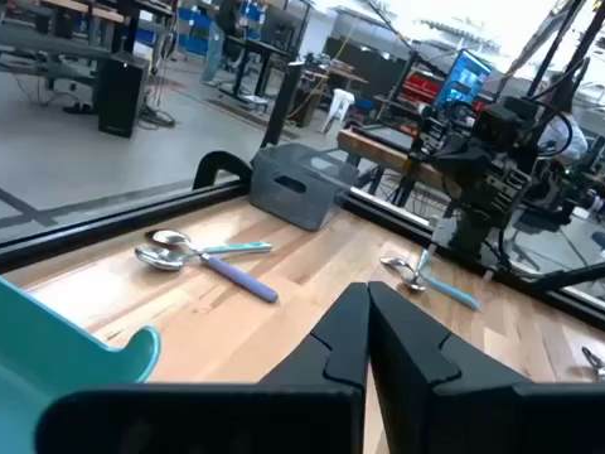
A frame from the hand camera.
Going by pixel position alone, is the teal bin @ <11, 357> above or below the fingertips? The teal bin @ <11, 357> appears below the fingertips in the frame.
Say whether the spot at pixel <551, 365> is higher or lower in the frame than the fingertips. The spot at pixel <551, 365> is lower in the frame.
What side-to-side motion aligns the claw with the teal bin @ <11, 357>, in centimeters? About 21.0 centimeters to the left.
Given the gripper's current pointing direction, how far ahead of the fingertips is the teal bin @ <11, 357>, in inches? Something like 4.4 inches.
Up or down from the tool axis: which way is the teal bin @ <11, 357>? You'd move down.
